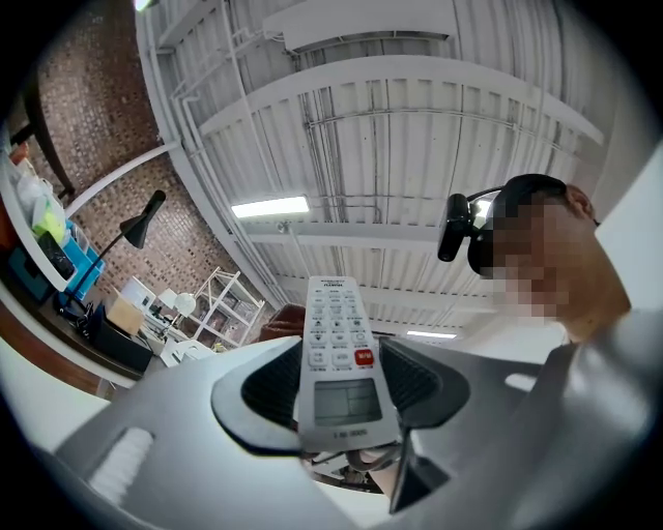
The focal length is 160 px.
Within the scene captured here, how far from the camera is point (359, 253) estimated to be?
2683 mm

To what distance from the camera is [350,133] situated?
1441mm

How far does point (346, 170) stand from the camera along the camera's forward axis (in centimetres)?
176.8

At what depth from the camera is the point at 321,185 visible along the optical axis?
1.970 meters

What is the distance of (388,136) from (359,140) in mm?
319

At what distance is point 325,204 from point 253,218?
145.3 cm

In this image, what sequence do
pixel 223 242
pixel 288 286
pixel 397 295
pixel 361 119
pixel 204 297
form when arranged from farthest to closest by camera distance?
pixel 288 286 > pixel 397 295 > pixel 223 242 > pixel 204 297 > pixel 361 119

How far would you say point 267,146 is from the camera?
5.590ft

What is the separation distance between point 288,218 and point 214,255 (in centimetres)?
151.1

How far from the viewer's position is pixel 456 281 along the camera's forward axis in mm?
2547

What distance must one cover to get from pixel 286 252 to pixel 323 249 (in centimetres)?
85.7

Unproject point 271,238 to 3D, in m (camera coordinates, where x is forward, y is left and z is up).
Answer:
(2.447, 1.042, 0.381)

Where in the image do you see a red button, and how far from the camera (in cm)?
(363,356), 8.7 cm

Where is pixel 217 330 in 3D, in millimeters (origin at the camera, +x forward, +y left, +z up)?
(2309, 2141, -1247)

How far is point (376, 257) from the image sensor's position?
104.18 inches

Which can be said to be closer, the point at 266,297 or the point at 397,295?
the point at 397,295

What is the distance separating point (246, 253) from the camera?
2.903 meters

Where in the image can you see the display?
[347,403]

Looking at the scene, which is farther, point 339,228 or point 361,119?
point 339,228
